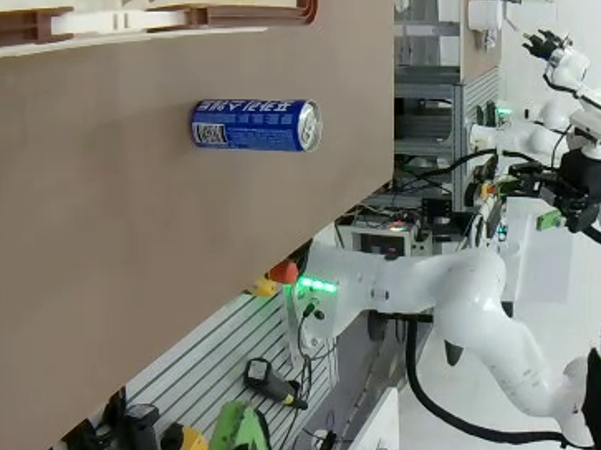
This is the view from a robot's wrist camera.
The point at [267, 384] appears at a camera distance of 1.0 meters.
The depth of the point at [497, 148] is 2.7 meters.
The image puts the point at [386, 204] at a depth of 2.9 meters.
